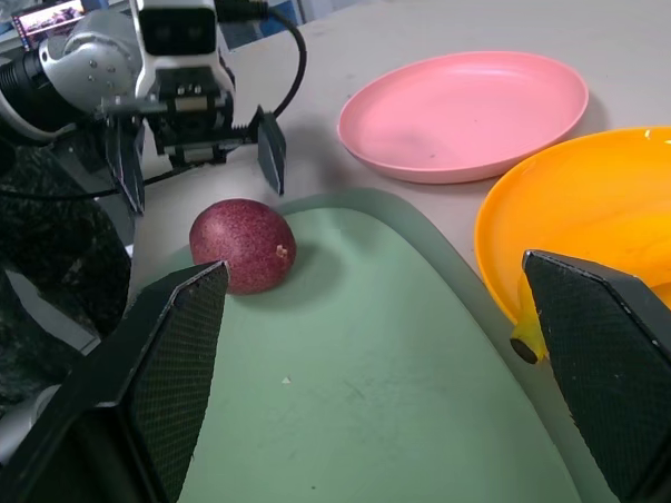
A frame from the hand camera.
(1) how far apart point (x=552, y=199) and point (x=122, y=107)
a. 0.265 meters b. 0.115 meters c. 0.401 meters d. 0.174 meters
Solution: a. 0.265 meters
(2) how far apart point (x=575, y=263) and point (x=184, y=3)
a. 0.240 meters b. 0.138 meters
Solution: a. 0.240 meters
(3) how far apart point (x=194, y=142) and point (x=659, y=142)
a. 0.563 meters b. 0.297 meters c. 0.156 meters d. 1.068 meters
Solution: b. 0.297 meters
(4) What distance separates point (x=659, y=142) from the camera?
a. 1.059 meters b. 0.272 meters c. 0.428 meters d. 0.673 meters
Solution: b. 0.272 meters
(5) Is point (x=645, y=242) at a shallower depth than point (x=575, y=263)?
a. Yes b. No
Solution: b. No
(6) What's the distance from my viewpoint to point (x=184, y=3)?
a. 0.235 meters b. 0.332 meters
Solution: a. 0.235 meters
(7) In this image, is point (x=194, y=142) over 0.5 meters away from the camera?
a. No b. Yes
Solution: a. No
